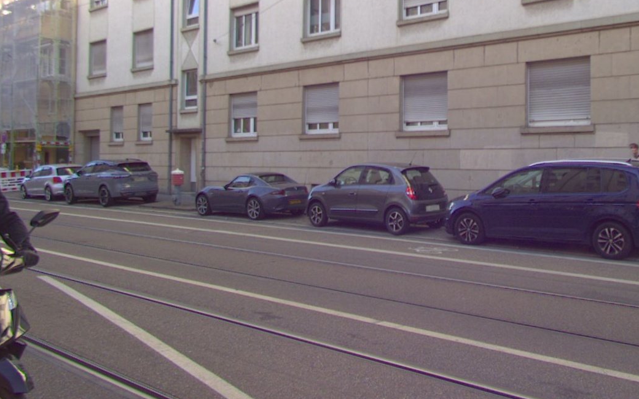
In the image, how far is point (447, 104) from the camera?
1667cm

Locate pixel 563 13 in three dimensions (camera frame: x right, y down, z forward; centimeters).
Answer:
(595, -442, 1412)

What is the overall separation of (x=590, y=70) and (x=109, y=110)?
2322 cm

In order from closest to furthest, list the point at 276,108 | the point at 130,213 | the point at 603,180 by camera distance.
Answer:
1. the point at 603,180
2. the point at 130,213
3. the point at 276,108

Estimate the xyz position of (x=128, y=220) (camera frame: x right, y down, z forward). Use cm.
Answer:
(-512, 51, 1754)

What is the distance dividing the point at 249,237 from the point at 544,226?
5805mm

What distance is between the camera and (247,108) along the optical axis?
23.3 metres

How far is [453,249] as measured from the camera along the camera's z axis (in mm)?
11079

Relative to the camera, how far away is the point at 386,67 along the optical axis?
18148mm

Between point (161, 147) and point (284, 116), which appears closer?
point (284, 116)

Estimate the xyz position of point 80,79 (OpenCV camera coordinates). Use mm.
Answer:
(-11927, -5951, 32300)

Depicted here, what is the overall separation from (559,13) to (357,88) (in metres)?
6.84

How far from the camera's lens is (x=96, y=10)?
30.9 meters

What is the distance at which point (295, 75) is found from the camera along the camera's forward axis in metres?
21.0

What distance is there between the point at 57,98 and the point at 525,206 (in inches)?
1107

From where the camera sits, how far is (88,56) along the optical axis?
31777mm

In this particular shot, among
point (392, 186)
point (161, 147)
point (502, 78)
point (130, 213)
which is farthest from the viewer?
point (161, 147)

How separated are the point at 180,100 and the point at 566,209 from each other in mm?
19162

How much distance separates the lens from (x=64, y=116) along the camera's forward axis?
32826 millimetres

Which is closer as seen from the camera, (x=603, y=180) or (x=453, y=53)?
(x=603, y=180)

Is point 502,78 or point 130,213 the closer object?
point 502,78

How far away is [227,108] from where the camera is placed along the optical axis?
23.8 m

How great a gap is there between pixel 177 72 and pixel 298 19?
25.0 ft
